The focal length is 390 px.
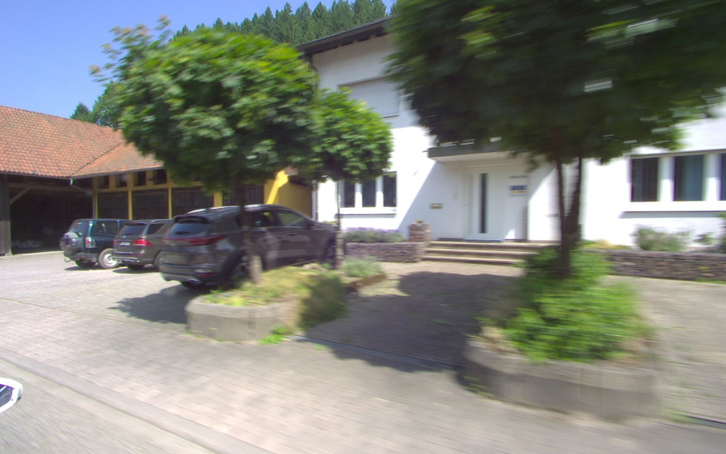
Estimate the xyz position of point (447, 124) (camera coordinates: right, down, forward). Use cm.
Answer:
(74, -86, 341)

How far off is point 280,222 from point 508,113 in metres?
6.14

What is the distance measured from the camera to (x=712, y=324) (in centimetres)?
477

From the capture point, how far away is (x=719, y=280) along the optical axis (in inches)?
272

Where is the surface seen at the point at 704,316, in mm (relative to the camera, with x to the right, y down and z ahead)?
(4544, 1145, 5108)

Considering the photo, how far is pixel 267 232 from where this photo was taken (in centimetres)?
778

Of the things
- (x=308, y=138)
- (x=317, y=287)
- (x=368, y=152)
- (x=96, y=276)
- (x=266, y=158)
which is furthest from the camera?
(x=96, y=276)

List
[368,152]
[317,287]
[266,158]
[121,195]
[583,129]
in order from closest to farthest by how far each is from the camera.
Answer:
1. [583,129]
2. [266,158]
3. [317,287]
4. [368,152]
5. [121,195]

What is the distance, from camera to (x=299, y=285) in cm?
567

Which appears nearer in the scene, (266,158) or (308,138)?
(266,158)

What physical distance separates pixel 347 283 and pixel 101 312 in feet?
14.1

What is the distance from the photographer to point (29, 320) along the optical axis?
6.46 m

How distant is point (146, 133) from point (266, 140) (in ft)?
4.51

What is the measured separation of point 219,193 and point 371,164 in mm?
2692

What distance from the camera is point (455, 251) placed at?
981cm

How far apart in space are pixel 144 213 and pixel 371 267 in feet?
65.7

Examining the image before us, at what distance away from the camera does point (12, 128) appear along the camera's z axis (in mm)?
23280

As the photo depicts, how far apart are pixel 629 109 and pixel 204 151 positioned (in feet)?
13.2

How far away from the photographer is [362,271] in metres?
7.24

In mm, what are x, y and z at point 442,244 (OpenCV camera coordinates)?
(2154, 448, 10379)

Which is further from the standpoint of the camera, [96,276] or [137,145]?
[96,276]

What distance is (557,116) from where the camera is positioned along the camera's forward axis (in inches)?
108
